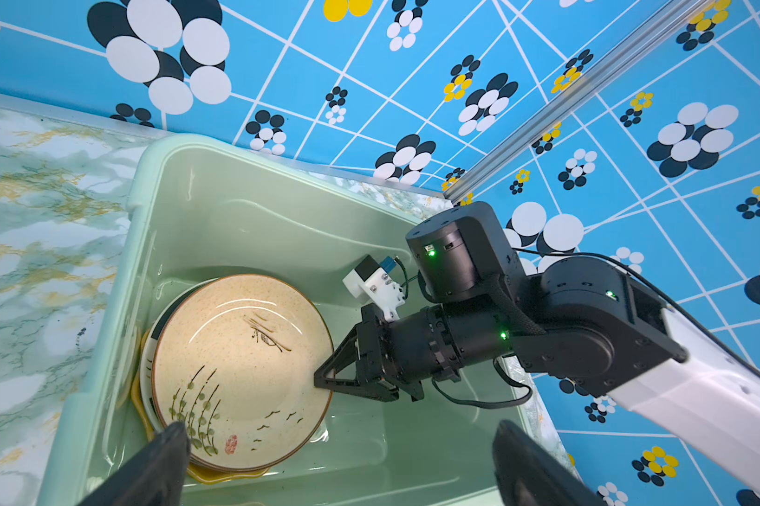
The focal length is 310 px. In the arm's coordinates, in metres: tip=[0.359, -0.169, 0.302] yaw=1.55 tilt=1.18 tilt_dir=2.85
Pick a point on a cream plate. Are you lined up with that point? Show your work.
Cream plate: pixel (240, 370)
Going straight down, the gripper lands at: (167, 482)
Error right in the image ≈ 0.038 m
Error up in the image ≈ 0.092 m
Image right, in the arm's axes = (cos(yaw), sin(yaw)) = (cos(1.55), sin(1.55)) = (0.021, 1.000)
Image up, in the arm's axes = (-sin(yaw), cos(yaw)) = (-1.000, 0.021)
Move = error right × image right + error up × image up = 0.038 × (0.021, 1.000) + 0.092 × (-1.000, 0.021) = (-0.091, 0.040) m
Goal = tip + move = (0.359, -0.169) + (-0.091, 0.040) = (0.268, -0.129) m
Length of the move = √((-0.091)² + 0.040²) = 0.099 m
Lined up (within 0.02 m)? 0.099 ≥ 0.02, so no
